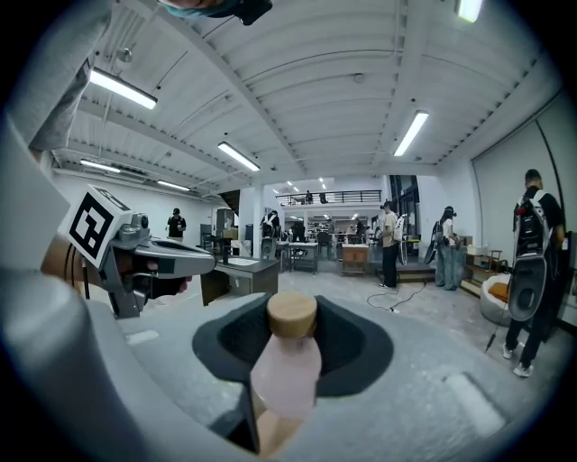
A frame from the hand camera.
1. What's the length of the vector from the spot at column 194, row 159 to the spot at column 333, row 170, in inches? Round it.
154 in
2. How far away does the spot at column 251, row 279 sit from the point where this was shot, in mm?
1133 mm
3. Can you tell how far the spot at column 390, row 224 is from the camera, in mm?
2176 mm
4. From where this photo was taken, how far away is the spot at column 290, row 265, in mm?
3902 mm
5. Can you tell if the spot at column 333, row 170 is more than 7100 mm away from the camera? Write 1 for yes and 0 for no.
0
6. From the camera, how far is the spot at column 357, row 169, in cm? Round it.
343 cm
